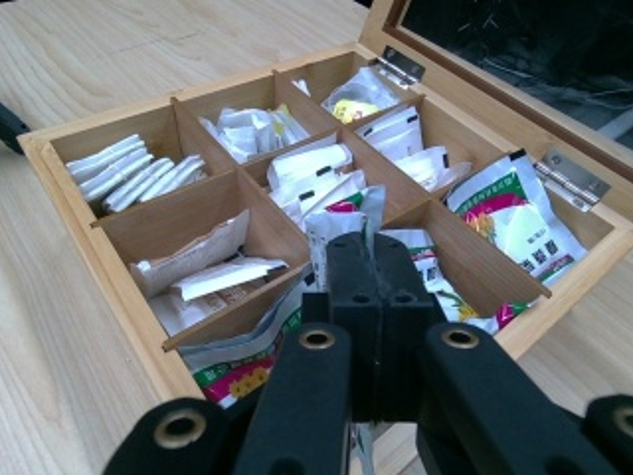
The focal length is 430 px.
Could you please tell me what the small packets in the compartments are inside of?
A divided wooden box
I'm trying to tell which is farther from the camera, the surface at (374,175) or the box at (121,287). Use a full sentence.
Of the two, the surface at (374,175) and the box at (121,287), the farther is the surface at (374,175).
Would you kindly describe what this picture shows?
A black gripper reaches over an open wooden box on a light wooden surface, with small packets and sachets sorted into its compartments.
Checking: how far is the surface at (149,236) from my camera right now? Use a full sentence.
The surface at (149,236) sits 8.2 in from the camera.
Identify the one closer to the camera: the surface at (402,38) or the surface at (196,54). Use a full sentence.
In the depth comparison of the surface at (402,38) and the surface at (196,54), the closer one is the surface at (402,38).
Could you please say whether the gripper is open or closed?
The gripper is closed.
